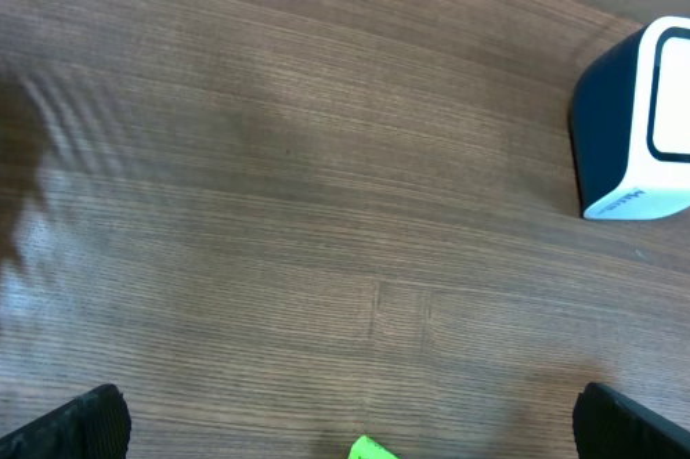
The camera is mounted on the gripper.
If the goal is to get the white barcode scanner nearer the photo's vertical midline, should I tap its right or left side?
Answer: Right.
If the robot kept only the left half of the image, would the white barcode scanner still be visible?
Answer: No.
